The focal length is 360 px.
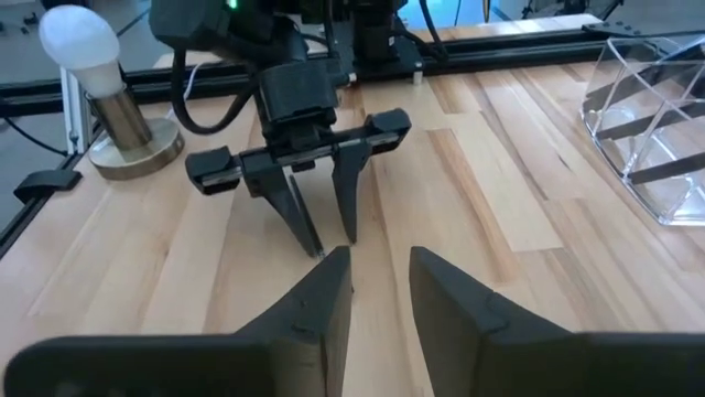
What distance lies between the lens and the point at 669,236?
27.4cm

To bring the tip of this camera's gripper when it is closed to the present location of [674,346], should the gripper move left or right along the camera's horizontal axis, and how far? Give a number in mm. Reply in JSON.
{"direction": "right", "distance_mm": 22}

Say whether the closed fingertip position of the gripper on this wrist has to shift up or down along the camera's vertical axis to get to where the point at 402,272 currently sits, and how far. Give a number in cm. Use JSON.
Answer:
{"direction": "down", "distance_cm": 3.6}

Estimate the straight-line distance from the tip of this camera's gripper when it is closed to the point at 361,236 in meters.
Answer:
0.187

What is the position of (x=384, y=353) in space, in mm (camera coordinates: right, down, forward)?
(23, 97, 226)

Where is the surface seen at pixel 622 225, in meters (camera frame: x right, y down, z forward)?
(0.220, 0.020, 0.285)

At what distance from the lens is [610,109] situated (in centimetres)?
34.7

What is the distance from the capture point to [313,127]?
0.274 meters

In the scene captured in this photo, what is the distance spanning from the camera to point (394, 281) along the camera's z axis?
0.863 feet

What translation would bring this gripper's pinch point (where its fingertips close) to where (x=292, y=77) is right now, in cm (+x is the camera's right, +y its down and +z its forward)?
(-5.0, -10.4, 14.1)

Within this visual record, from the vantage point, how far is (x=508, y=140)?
0.376 metres

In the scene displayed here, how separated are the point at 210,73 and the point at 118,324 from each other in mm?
368

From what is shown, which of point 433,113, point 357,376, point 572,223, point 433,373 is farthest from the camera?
point 433,113

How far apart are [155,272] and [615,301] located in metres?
0.337

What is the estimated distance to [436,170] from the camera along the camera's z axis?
1.146 ft

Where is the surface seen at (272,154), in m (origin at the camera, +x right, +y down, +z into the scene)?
(-0.060, -0.036, 0.280)

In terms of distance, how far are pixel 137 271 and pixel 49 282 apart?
70 millimetres

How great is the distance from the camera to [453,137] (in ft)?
1.268

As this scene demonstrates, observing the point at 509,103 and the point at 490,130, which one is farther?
the point at 509,103

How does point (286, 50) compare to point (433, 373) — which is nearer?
point (433, 373)

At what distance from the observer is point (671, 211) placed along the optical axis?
0.289 metres

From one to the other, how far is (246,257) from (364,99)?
264mm

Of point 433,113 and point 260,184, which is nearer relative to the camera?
point 260,184

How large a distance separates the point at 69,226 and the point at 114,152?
3.58 inches

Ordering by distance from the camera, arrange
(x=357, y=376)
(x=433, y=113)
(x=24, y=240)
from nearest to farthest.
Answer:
1. (x=357, y=376)
2. (x=24, y=240)
3. (x=433, y=113)

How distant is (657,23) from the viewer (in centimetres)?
264.2

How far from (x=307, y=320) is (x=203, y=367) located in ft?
0.094
